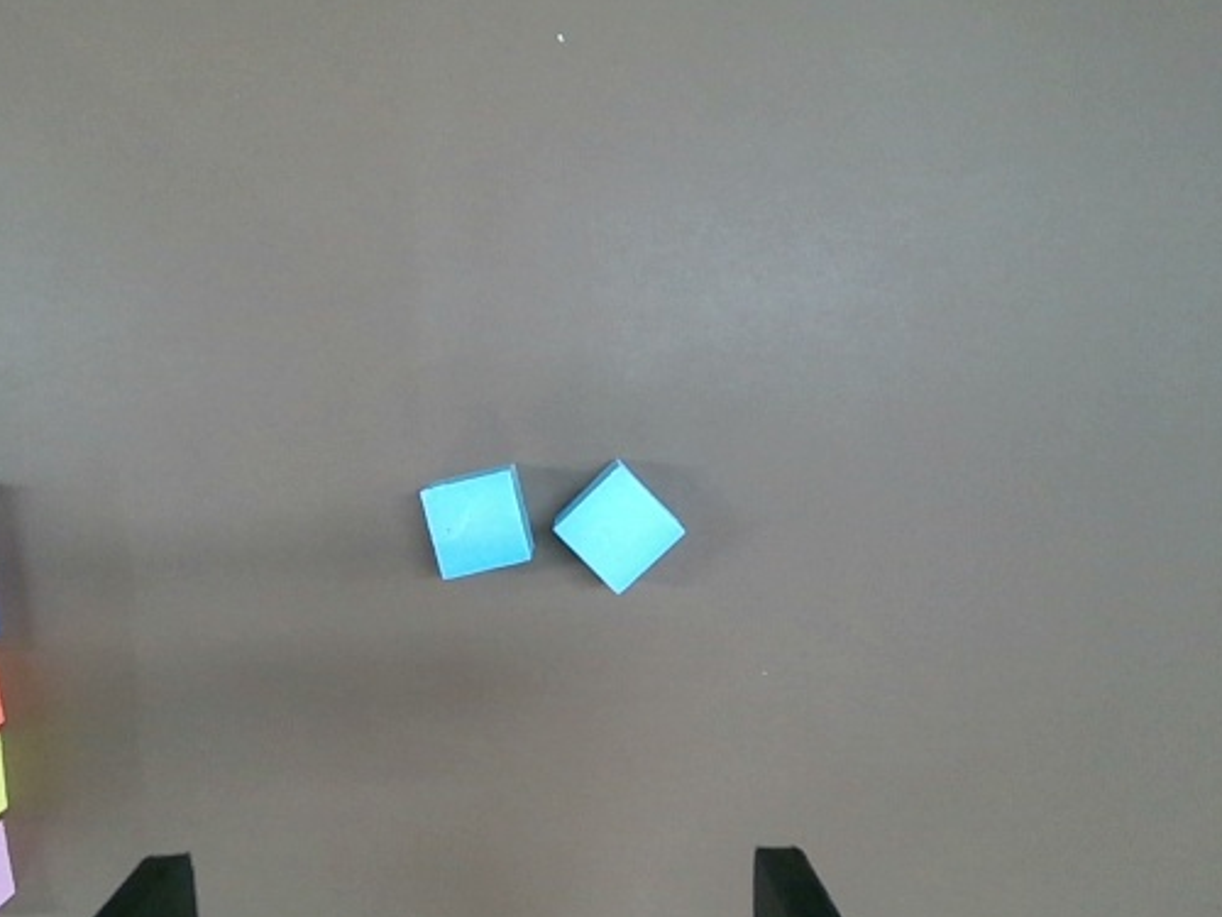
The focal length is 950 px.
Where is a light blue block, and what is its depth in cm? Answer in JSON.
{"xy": [617, 529], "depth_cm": 60.8}
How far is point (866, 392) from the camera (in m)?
0.637
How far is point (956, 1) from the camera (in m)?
0.595
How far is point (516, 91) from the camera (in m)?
0.619
